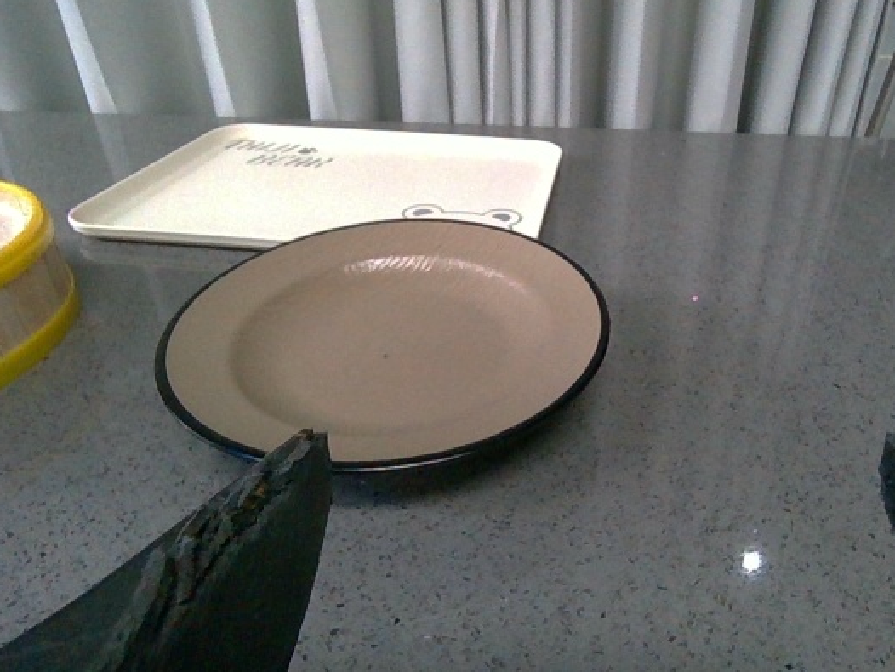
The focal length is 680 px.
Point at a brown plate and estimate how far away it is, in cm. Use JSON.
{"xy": [381, 336], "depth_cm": 38.7}
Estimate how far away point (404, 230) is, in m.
0.440
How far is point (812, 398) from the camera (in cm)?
37.4
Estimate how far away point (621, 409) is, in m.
0.364
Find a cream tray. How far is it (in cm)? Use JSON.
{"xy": [313, 181], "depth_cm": 64.1}
